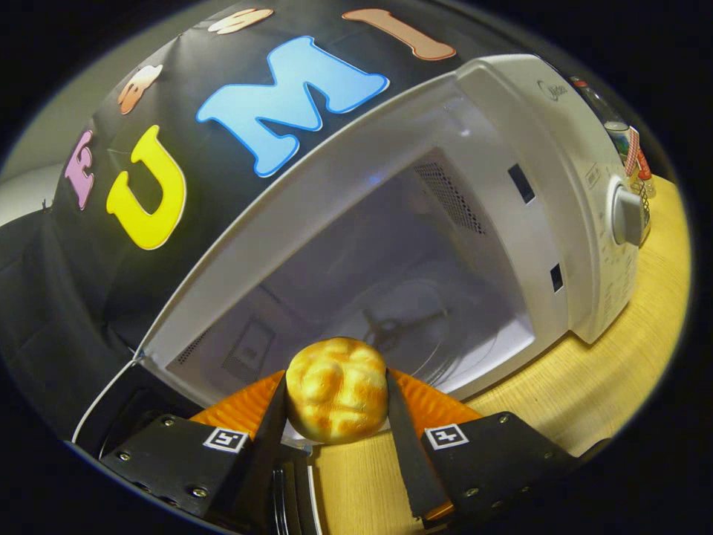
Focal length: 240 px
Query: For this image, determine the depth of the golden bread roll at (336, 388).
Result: About 0.104 metres.
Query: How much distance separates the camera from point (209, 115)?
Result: About 0.347 metres.
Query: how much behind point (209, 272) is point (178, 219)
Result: About 0.318 metres.
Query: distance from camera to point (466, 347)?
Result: About 0.189 metres.
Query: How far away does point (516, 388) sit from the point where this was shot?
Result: About 0.148 metres.
